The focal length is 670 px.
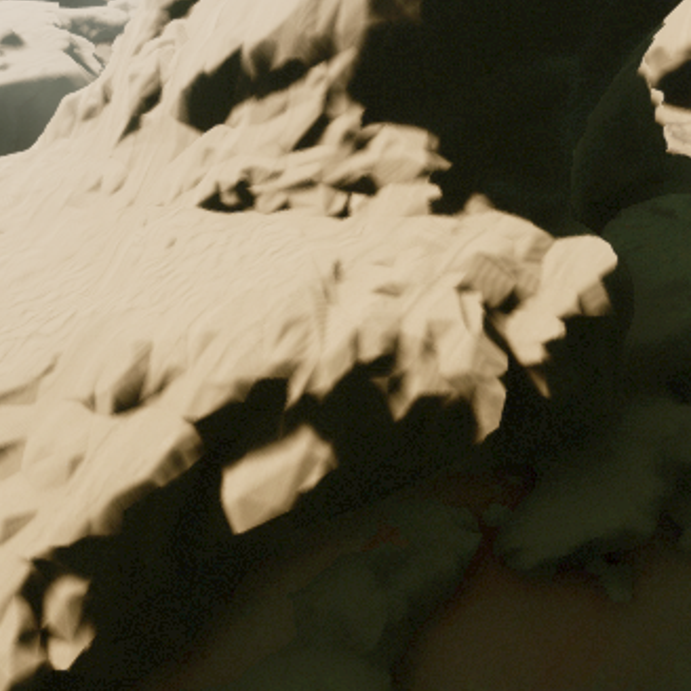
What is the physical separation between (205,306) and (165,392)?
1748mm

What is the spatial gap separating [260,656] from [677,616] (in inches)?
290

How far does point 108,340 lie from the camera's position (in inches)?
497

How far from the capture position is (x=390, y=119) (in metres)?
14.2

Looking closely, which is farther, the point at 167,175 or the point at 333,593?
the point at 167,175

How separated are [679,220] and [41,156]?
18235 mm

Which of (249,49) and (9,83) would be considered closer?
(249,49)

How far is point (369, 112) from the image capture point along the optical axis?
47.3 feet

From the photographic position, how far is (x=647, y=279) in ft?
56.0

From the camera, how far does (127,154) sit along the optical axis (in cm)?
1841

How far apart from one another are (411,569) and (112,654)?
559 cm

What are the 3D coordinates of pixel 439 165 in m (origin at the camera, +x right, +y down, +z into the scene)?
(1.68, -3.37, 13.66)

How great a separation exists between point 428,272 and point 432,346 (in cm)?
156

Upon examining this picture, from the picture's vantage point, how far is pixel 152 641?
1164 cm

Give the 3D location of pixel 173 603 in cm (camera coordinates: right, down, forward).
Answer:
(-321, 479, 1176)

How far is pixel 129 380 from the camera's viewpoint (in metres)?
12.0

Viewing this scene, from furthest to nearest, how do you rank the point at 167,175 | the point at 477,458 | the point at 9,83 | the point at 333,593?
the point at 9,83
the point at 167,175
the point at 477,458
the point at 333,593

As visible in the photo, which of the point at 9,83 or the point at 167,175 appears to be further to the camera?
the point at 9,83

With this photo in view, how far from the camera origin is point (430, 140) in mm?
13774

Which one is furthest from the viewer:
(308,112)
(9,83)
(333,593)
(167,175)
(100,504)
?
(9,83)

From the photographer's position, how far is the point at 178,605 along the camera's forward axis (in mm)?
11792

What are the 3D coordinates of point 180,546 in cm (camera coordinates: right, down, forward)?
(-297, 359, 1140)

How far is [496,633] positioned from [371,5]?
469 inches
